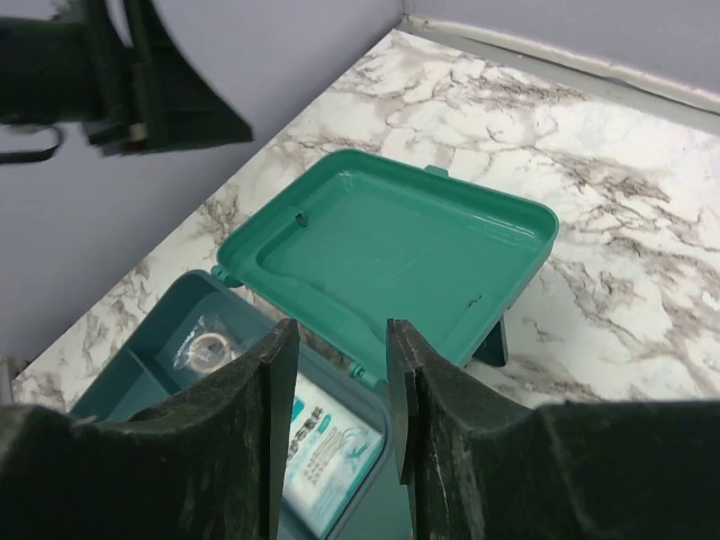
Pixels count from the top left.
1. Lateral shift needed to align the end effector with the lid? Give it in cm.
1.7 cm right
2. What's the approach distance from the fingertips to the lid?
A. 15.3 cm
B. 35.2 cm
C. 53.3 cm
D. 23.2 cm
A
